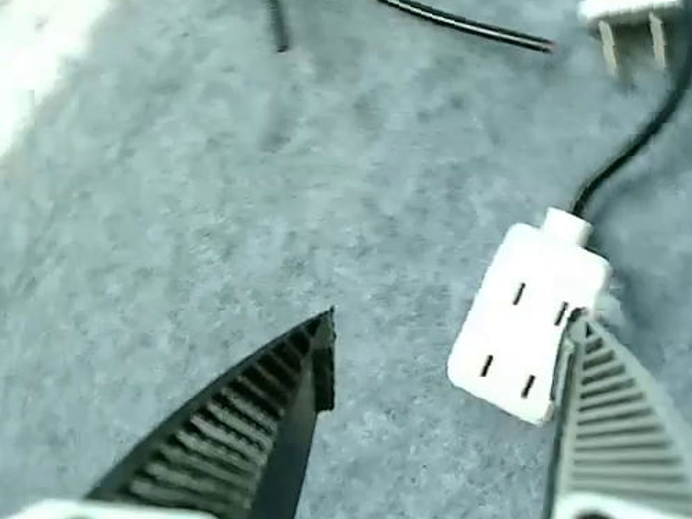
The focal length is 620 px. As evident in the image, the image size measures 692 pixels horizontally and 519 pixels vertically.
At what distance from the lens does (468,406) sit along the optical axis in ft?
0.616

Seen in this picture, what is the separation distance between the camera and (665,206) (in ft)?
0.562

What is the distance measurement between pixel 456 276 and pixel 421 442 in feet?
0.171

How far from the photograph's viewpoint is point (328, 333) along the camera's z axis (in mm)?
122

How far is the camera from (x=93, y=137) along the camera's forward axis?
0.701ft

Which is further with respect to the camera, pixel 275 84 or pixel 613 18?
pixel 275 84

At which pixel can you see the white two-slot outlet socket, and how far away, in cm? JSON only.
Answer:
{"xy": [528, 320], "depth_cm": 16.0}

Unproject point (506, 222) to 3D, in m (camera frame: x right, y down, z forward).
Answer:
(0.047, -0.011, 0.182)

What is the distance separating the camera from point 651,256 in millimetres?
173

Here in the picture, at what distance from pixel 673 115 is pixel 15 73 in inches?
8.32

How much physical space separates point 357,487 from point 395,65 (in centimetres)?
13.1

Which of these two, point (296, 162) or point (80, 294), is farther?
point (80, 294)

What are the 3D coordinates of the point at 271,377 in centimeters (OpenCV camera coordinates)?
(-1.3, 2.0, 10.9)

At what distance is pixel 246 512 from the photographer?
8.2 centimetres

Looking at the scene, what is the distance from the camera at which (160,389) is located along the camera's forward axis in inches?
8.44

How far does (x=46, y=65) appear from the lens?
0.708ft

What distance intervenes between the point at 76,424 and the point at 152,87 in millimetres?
119
